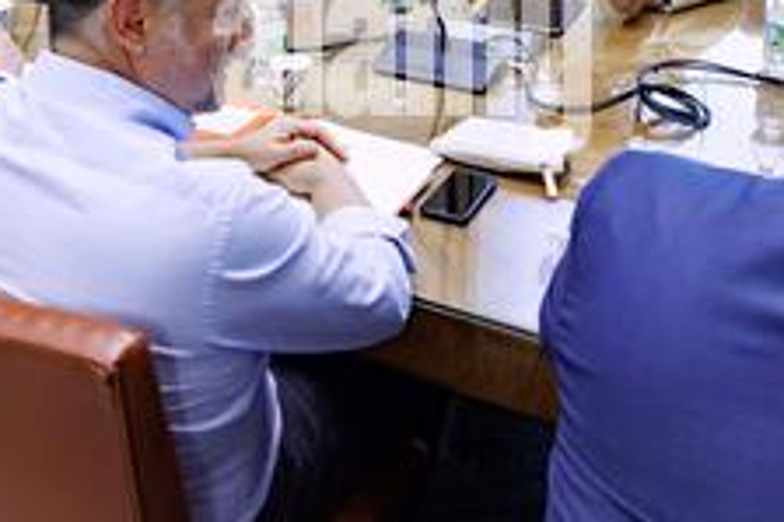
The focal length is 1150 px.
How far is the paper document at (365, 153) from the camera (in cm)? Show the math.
Opposite edges: (200, 115), (411, 207)
Actual size ≈ 31.1 cm
Apparent size = √((411 − 200)² + (207 − 115)²) = 230 px
Depth = focal length × actual size / apparent size = 1150 × 31.1 / 230 = 155.5 cm
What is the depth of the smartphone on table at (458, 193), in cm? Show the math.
Opposite edges: (479, 170), (437, 222)
Actual size ≈ 8.4 cm
Apparent size = √((479 − 437)² + (222 − 170)²) = 67 px
Depth = focal length × actual size / apparent size = 1150 × 8.4 / 67 = 144.2 cm
